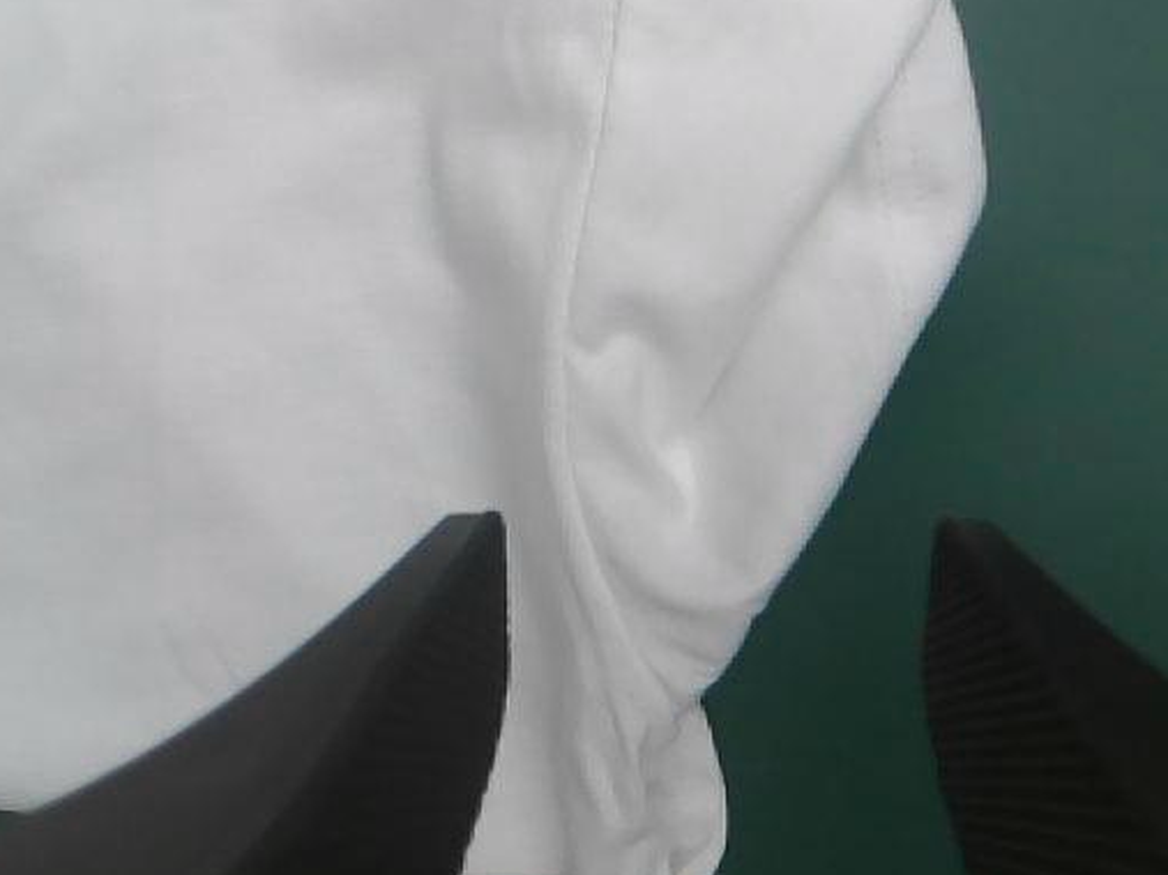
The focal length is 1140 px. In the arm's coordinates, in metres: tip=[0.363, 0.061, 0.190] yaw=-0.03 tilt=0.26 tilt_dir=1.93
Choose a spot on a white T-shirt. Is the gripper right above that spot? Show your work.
White T-shirt: at (448, 155)
Spot straight below the gripper: (760, 414)
Gap right in the picture ≈ -0.061 m
Gap up in the picture ≈ 0.046 m
Picture right, in the arm's axes = (cos(yaw), sin(yaw)) = (cos(-0.03), sin(-0.03)) = (1.000, -0.030)
Picture up, in the arm's axes = (-sin(yaw), cos(yaw)) = (0.030, 1.000)
Move = gap right × picture right + gap up × picture up = -0.061 × (1.000, -0.030) + 0.046 × (0.030, 1.000) = (-0.060, 0.048) m
Goal = tip + move = (0.363, 0.061) + (-0.060, 0.048) = (0.303, 0.109) m
Length of the move = √((-0.060)² + 0.048²) = 0.077 m
Lined up (within 0.02 m)? 0.077 ≥ 0.02, so no
